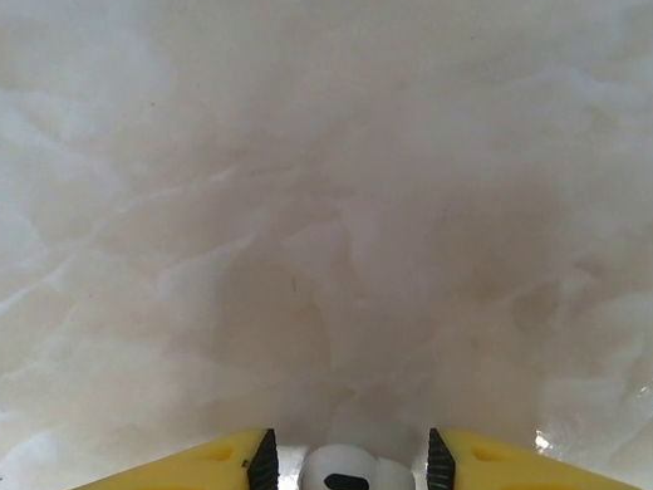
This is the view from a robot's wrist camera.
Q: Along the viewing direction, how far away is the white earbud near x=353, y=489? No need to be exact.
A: Estimated at 0.08 m.
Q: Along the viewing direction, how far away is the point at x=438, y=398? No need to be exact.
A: Estimated at 0.09 m.
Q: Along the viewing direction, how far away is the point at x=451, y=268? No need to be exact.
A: Estimated at 0.09 m.
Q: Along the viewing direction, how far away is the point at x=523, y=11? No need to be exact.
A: Estimated at 0.08 m.
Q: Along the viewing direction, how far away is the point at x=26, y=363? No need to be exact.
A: Estimated at 0.10 m.
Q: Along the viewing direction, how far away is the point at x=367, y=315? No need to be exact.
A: Estimated at 0.09 m.
